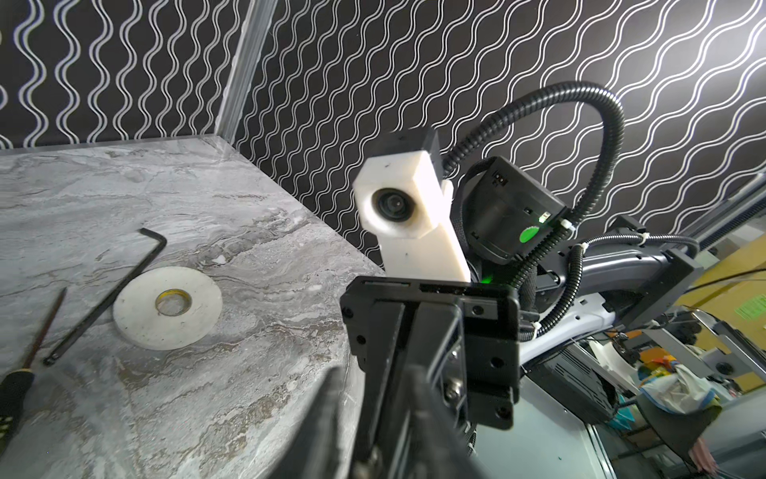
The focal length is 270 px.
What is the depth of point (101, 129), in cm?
51.9
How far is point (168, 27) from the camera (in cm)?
51.6
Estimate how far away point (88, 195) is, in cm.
41.9
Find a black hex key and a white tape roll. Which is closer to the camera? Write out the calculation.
Black hex key: at (108, 298), depth ≈ 33.4 cm
White tape roll: at (168, 306), depth ≈ 36.8 cm
Comparison: 33.4 < 36.8
Closer: black hex key
